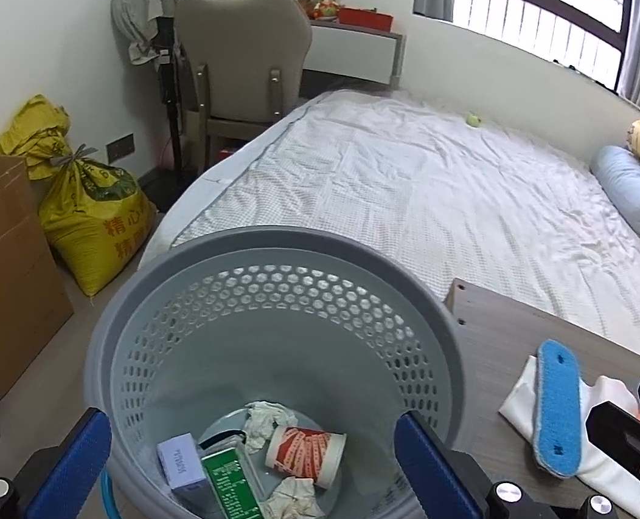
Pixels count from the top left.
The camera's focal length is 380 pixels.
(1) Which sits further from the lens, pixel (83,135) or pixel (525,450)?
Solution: Pixel (83,135).
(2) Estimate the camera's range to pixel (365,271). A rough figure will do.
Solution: 326 mm.
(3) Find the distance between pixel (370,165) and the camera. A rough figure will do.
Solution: 784 mm.
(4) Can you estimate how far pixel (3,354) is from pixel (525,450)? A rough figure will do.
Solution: 1101 mm.
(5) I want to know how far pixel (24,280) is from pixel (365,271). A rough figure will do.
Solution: 902 mm.
